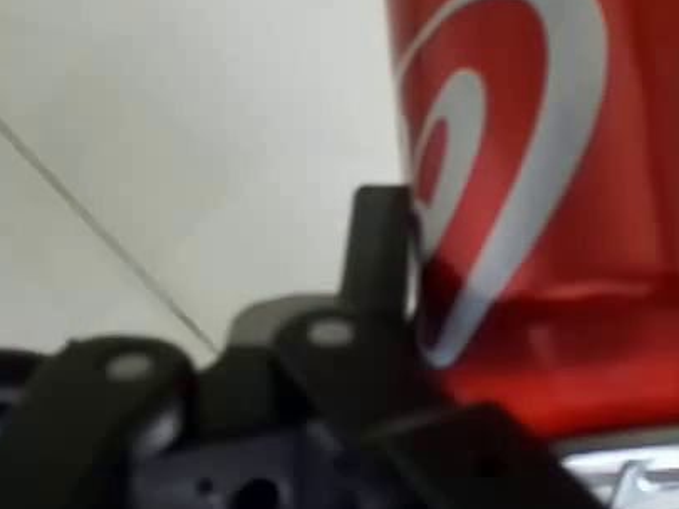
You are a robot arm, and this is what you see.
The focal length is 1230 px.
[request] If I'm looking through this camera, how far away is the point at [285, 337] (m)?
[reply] Around 0.12 m.
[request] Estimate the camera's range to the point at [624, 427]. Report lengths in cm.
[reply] Close to 13 cm.
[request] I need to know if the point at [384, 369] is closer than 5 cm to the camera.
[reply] No
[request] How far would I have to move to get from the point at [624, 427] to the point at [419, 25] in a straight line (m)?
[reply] Approximately 0.05 m.
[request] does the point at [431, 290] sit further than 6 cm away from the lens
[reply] Yes
